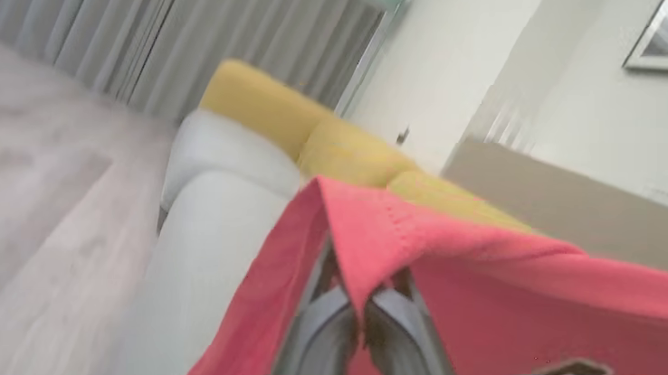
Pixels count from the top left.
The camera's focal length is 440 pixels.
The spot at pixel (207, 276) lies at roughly 0.75 m from the camera.
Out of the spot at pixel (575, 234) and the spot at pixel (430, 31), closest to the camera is the spot at pixel (575, 234).
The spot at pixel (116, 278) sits 1.22 m from the camera.
